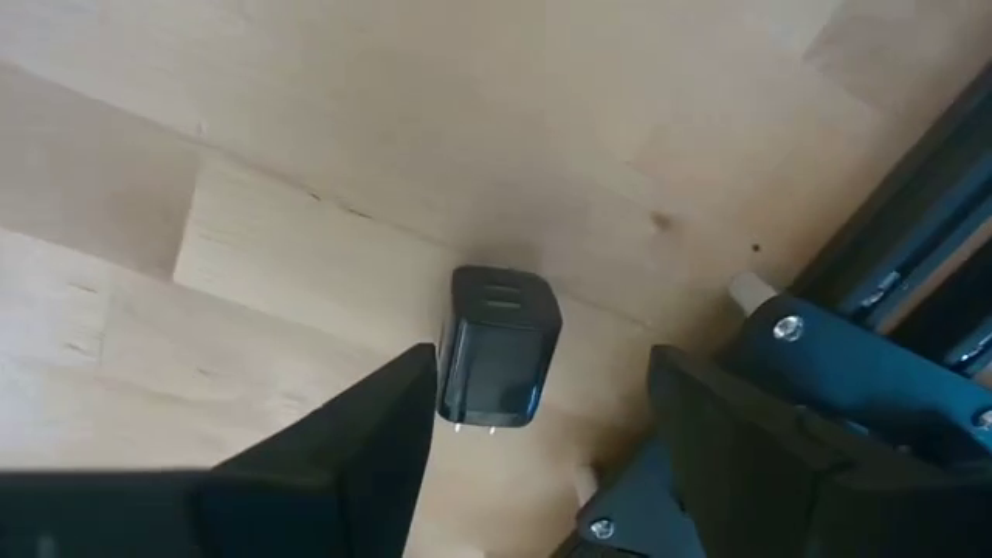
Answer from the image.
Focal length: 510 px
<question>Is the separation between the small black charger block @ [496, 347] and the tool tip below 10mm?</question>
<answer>no</answer>
